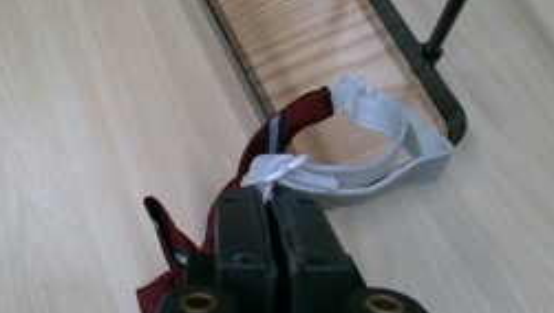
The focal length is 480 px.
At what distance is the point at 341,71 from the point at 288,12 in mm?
54

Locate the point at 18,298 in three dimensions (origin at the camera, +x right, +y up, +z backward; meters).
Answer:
(-0.156, -0.086, -0.268)

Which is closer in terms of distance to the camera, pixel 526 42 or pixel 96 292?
pixel 96 292

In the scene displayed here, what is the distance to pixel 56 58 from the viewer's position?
0.319 meters

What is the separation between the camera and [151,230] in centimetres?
28.4

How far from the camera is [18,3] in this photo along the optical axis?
0.333 m

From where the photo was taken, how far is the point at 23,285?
0.888ft

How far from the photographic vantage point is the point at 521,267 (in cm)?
28.3

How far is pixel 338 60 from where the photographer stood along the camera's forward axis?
31.1 centimetres

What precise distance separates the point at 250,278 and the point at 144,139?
0.243 meters

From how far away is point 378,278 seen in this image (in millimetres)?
279

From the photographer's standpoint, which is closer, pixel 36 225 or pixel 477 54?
pixel 36 225

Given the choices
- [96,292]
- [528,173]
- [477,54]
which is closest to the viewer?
[96,292]

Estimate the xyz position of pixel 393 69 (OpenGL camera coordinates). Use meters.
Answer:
(0.070, 0.053, -0.309)

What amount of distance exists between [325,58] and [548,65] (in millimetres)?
136

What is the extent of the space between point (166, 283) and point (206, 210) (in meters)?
0.050

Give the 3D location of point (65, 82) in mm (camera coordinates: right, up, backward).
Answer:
(-143, 50, -313)

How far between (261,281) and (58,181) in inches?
10.09

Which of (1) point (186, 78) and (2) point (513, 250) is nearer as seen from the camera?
(2) point (513, 250)

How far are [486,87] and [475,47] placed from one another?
0.028m

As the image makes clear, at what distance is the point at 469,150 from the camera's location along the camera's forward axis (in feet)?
0.997

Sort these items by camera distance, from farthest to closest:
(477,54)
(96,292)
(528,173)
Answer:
(477,54)
(528,173)
(96,292)

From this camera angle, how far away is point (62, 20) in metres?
0.328
